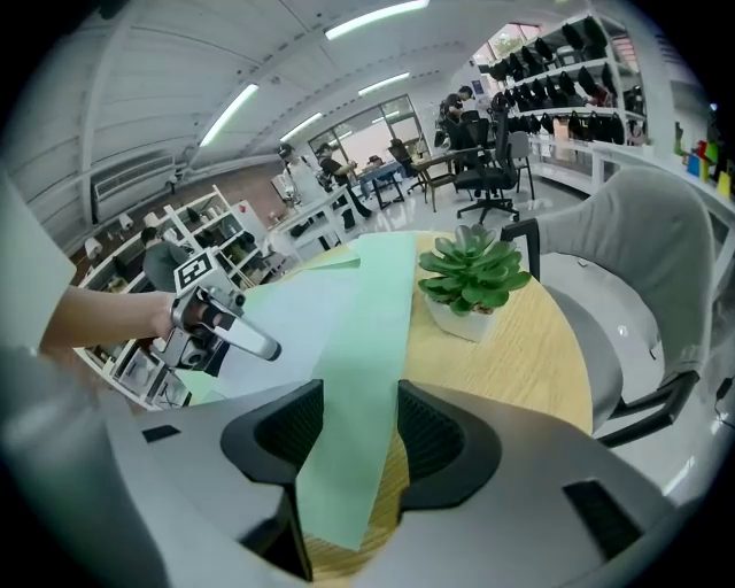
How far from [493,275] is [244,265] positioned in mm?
3450

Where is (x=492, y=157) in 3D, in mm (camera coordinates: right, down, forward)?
(1335, -1461, 1294)

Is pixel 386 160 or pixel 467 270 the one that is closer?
pixel 467 270

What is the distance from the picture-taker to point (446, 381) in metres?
0.123

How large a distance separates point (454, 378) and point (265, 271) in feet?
11.448

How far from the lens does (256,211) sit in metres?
3.594

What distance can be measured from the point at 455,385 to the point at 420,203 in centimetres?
290.2

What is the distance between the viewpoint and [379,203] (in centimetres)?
312.9

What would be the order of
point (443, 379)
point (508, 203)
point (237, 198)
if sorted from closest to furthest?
point (443, 379)
point (508, 203)
point (237, 198)

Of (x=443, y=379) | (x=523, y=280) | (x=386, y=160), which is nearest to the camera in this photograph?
(x=523, y=280)

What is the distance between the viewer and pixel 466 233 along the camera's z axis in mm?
103

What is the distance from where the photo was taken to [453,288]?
0.332ft

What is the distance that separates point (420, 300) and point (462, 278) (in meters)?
0.095

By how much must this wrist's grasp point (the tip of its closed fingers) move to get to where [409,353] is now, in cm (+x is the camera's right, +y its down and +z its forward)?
(4.9, 0.0, 5.0)

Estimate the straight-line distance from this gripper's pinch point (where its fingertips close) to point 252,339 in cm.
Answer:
13.3

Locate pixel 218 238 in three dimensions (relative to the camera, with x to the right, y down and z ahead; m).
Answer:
(-2.717, -1.101, 2.613)

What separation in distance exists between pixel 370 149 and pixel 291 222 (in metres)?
4.823

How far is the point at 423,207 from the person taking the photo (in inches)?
91.66

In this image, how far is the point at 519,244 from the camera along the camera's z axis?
1.073m

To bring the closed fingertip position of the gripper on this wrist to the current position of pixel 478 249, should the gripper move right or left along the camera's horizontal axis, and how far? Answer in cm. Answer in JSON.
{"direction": "right", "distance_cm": 7.8}

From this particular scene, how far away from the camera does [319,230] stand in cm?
146.1

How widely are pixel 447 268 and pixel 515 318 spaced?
92mm

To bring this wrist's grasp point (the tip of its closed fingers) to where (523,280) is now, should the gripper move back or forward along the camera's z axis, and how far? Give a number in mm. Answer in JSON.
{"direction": "back", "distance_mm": 21}

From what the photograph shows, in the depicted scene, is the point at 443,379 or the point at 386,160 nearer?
the point at 443,379

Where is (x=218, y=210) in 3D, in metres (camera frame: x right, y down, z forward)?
(-2.456, -1.460, 2.260)

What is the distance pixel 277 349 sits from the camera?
184 millimetres

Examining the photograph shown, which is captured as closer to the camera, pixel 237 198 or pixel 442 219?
pixel 442 219
